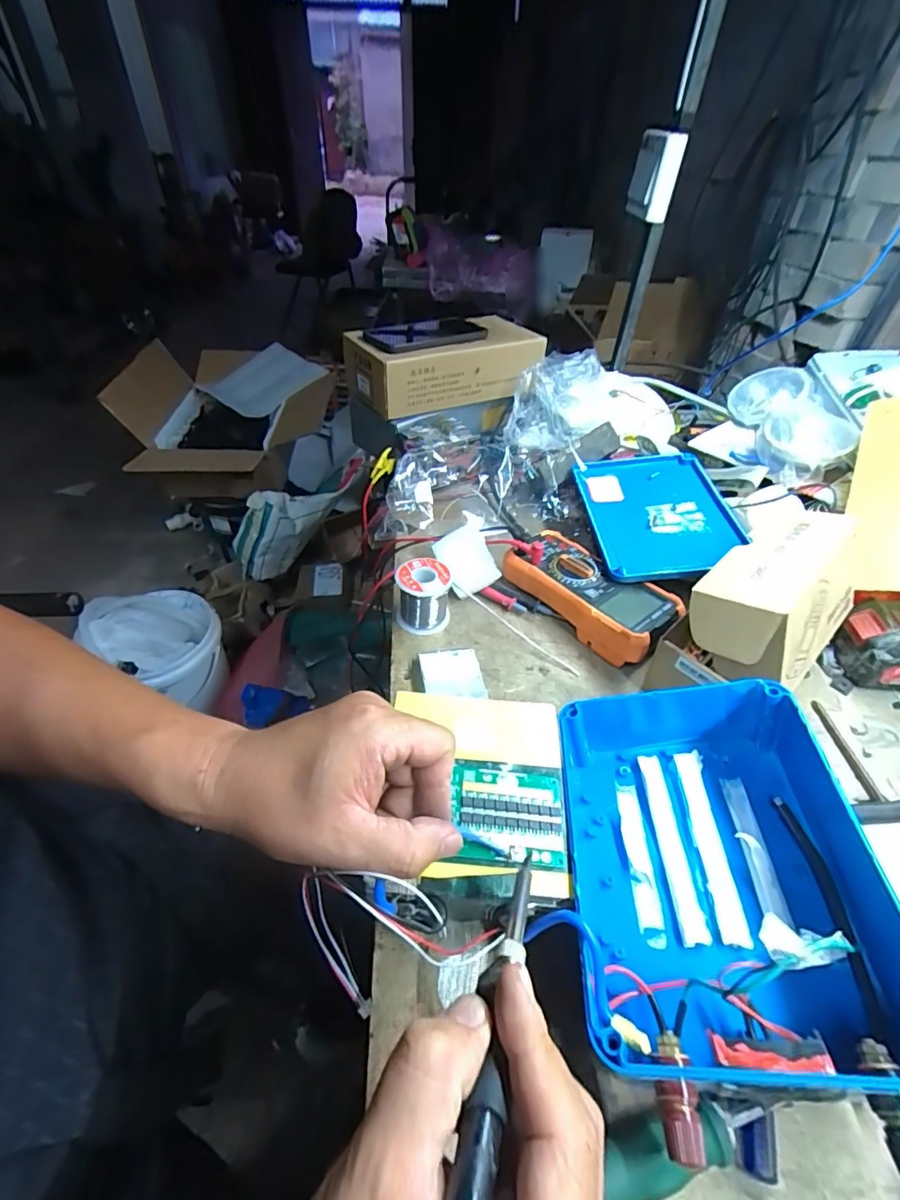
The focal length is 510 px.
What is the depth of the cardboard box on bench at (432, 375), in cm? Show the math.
Edge pixels: (345, 377), (545, 355)
True size ~ 29.0 cm
Size in pixels = sqrt((545 - 345)**2 + (377 - 355)**2) = 201 px
Depth = focal length * true size / size in pixels = 510 * 29.0 / 201 = 73.6 cm
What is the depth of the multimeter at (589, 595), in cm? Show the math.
Edge pixels: (510, 547), (646, 658)
True size ~ 17.9 cm
Size in pixels = sqrt((646 - 510)**2 + (658 - 547)**2) = 176 px
Depth = focal length * true size / size in pixels = 510 * 17.9 / 176 = 51.9 cm
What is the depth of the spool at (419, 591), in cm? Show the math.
Edge pixels: (422, 557), (422, 635)
True size ~ 7.7 cm
Size in pixels = 635 - 557 = 78 px
Depth = focal length * true size / size in pixels = 510 * 7.7 / 78 = 50.3 cm
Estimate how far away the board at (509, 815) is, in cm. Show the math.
Edge pixels: (451, 815), (565, 815)
True size ~ 6.9 cm
Size in pixels = 565 - 451 = 114 px
Depth = focal length * true size / size in pixels = 510 * 6.9 / 114 = 30.9 cm
